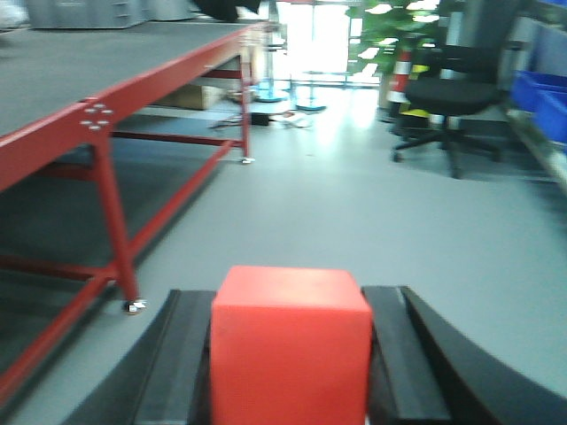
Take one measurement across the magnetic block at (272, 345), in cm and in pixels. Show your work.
Physical size ≈ 3.3 cm
Edge pixels: (211, 345), (369, 345)
Size in pixels = 369 − 211 = 158 px
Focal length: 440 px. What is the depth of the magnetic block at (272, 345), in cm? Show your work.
Depth = focal length × physical size / size in pixels = 440 × 3.3 / 158 = 9.2 cm
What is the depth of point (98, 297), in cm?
159.1
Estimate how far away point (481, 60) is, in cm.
254.8
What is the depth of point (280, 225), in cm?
204.0
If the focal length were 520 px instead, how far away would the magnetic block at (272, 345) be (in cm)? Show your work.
Depth = focal length × physical size / size in pixels = 520 × 3.3 / 158 = 10.9 cm
